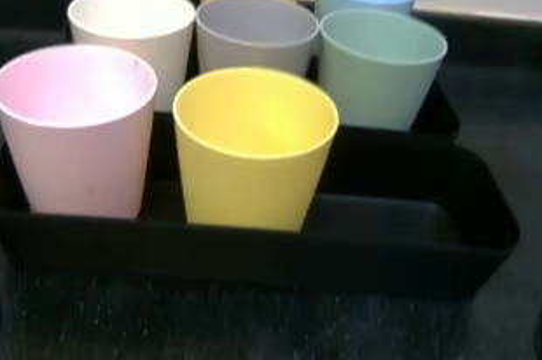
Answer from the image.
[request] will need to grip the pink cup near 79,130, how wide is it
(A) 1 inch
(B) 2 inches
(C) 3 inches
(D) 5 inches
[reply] C
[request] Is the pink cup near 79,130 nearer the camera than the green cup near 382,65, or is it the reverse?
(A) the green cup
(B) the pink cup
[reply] B
